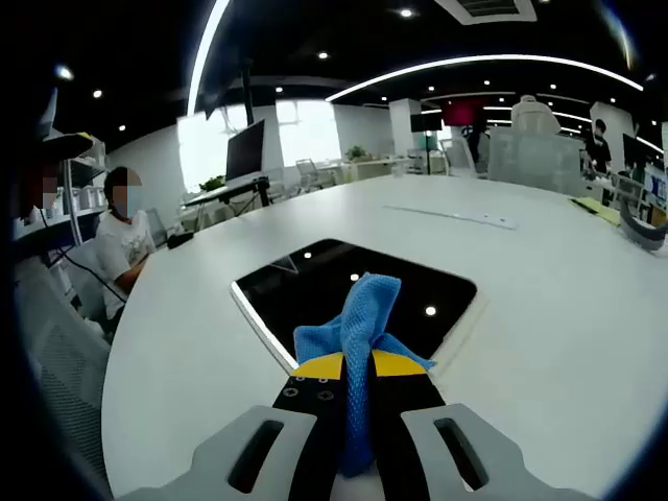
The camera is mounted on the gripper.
Prompt: From where this photo was taken, how far away is the spot at (456, 252)?
Response: 25.0 cm

Prompt: Determine the distance from the blue cleaning cloth at pixel (361, 324) to the spot at (456, 252).
Response: 19.1 cm

Prompt: What's the z-distance of the blue cleaning cloth at pixel (361, 324) from the camera?
Response: 11.3 cm

Prompt: Answer this for the image: the spot at (256, 359) closer to the camera than the spot at (238, 88)?
Response: Yep

Prompt: please estimate depth for the spot at (523, 265)
Response: 19.5 cm

